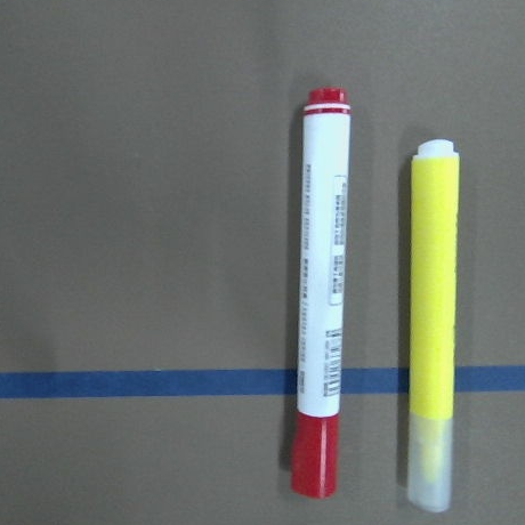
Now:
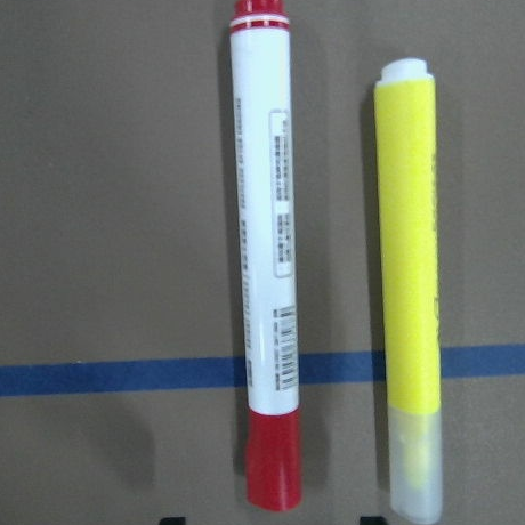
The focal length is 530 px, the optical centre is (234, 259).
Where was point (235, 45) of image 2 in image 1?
[308, 124]
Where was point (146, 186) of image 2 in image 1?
[224, 227]
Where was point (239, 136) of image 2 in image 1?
[306, 193]
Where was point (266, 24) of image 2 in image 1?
[334, 110]
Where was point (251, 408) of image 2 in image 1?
[300, 411]
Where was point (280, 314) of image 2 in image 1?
[331, 334]
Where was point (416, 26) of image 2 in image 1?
[444, 113]
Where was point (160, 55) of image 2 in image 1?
[243, 124]
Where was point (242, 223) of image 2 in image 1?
[304, 260]
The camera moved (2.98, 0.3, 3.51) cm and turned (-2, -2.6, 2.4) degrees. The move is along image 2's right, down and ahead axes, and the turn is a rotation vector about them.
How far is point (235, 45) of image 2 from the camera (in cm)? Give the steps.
Same point in image 1: (308, 124)
Lens distortion: small
Without the rotation = (308, 124) rotated by (2, 2.6, -2.4) degrees = (327, 100)
Shift in x = 327 − 235 = 92 px
Pixels from centre = 327 − 234 = 93 px
Depth = (focal length × move right − pixels from centre × move ahead) / shift = (530 × 2.98 − 93 × 3.51) / 92 = (1579.4 − 326.43) / 92 = 1252.97 / 92 = 13.6 cm
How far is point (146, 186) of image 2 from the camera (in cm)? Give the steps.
Same point in image 1: (224, 227)
Lens distortion: small
Without the rotation = (224, 227) rotated by (2, 2.6, -2.4) degrees = (246, 208)
Shift in x = 246 − 146 = 100 px
Pixels from centre = 246 − 234 = 12 px
Depth = (focal length × move right − pixels from centre × move ahead) / shift = (530 × 2.98 − 12 × 3.51) / 100 = (1579.4 − 42.12) / 100 = 1537.28 / 100 = 15.4 cm
